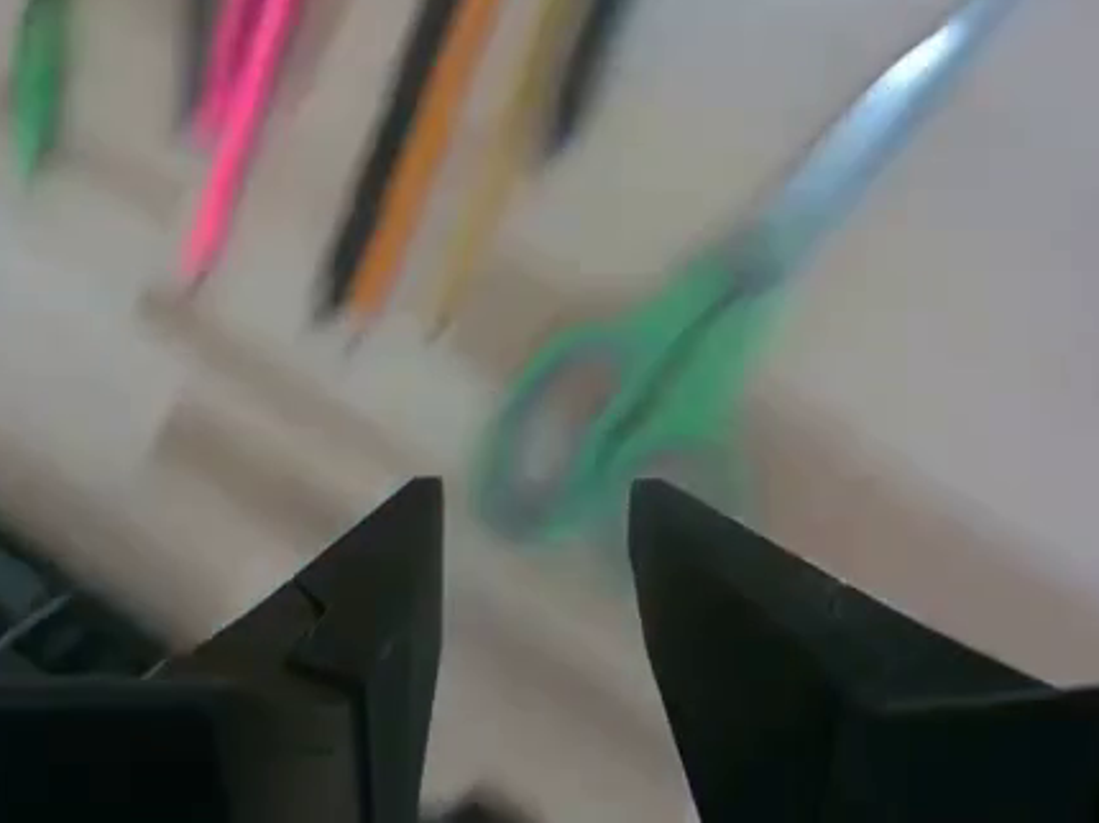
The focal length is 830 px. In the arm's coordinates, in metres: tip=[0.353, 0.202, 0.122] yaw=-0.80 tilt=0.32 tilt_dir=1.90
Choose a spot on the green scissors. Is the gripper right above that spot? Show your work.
Green scissors: pixel (653, 366)
Spot straight below the gripper: (630, 335)
Error right in the image ≈ 0.006 m
Error up in the image ≈ -0.008 m
Image right, in the arm's axes = (cos(yaw), sin(yaw)) = (cos(-0.80), sin(-0.80)) = (0.697, -0.717)
Image up, in the arm's axes = (-sin(yaw), cos(yaw)) = (0.717, 0.697)
Move = error right · image right + error up · image up = 0.006 · (0.697, -0.717) + (-0.008) · (0.717, 0.697) = (-0.002, -0.010) m
Goal = tip + move = (0.353, 0.202) + (-0.002, -0.010) = (0.351, 0.192) m
Length of the move = √((-0.002)² + (-0.010)²) = 0.010 m
Lined up (within 0.02 m)? 0.010 < 0.02, so yes
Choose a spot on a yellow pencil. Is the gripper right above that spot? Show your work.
Yellow pencil: pixel (517, 136)
Spot straight below the gripper: (630, 335)
Error right in the image ≈ -0.035 m
Error up in the image ≈ 0.055 m
Image right, in the arm's axes = (cos(yaw), sin(yaw)) = (cos(-0.80), sin(-0.80)) = (0.697, -0.717)
Image up, in the arm's axes = (-sin(yaw), cos(yaw)) = (0.717, 0.697)
Move = error right · image right + error up · image up = -0.035 · (0.697, -0.717) + 0.055 · (0.717, 0.697) = (0.015, 0.063) m
Goal = tip + move = (0.353, 0.202) + (0.015, 0.063) = (0.368, 0.265) m
Length of the move = √(0.015² + 0.063²) = 0.065 m
Lined up (within 0.02 m)? 0.065 ≥ 0.02, so no
